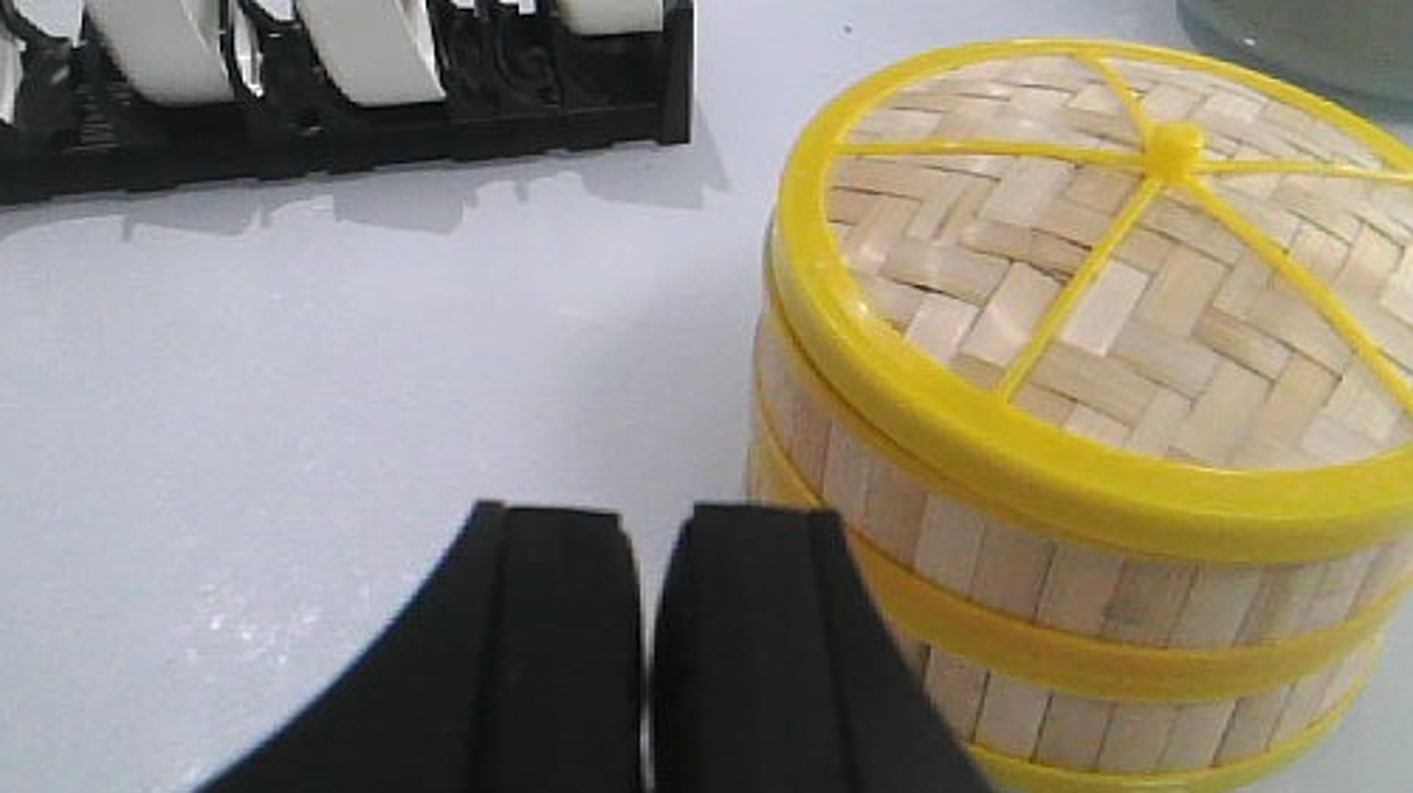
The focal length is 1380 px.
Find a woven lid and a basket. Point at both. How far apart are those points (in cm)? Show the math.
Woven lid: pixel (1160, 303), depth ≈ 38.3 cm
Basket: pixel (1146, 359), depth ≈ 37.2 cm
Difference in the image plane ≈ 1.7 cm
Depth difference = 38.3 - 37.2 = 1.1 cm
Distance = sqrt(difference in the image plane^2 + depth difference^2) = sqrt(1.7^2 + 1.1^2) = 2.0 cm
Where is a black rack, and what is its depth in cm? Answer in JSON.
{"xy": [531, 88], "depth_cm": 71.1}
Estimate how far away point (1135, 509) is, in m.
0.346
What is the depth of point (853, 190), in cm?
42.7
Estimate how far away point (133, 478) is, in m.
0.530
